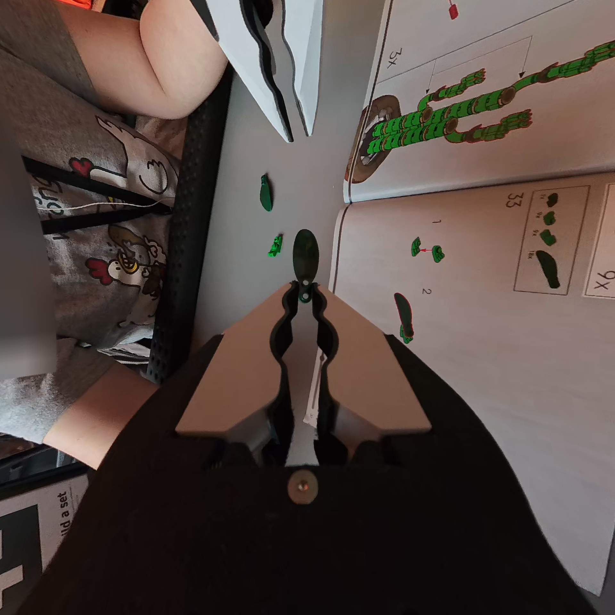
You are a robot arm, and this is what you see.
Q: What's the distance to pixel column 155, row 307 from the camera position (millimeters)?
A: 407
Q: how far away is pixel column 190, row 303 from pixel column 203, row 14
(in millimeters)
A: 298
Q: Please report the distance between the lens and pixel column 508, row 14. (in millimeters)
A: 158
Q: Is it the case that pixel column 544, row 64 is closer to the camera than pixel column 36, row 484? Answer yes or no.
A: Yes
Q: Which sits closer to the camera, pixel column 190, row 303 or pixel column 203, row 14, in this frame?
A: pixel column 203, row 14
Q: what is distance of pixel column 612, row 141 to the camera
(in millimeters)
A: 121
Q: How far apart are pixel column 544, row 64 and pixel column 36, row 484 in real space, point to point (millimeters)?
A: 773
